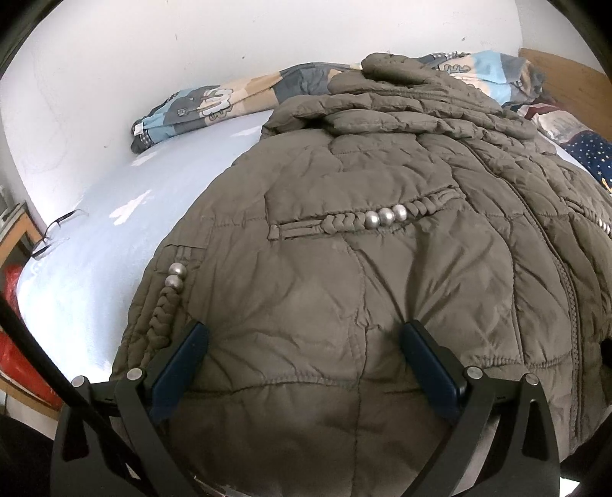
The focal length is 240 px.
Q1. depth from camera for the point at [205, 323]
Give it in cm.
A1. 11

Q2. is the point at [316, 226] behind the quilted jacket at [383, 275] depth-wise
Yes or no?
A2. yes

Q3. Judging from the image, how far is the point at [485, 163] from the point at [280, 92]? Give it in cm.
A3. 67

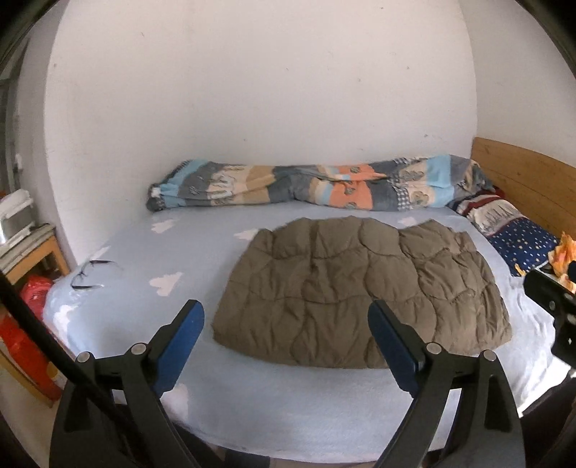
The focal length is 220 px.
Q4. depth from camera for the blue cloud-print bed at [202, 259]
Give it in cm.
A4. 57

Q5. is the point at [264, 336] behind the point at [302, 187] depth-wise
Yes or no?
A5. no

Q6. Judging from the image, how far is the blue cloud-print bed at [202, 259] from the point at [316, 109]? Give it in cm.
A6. 107

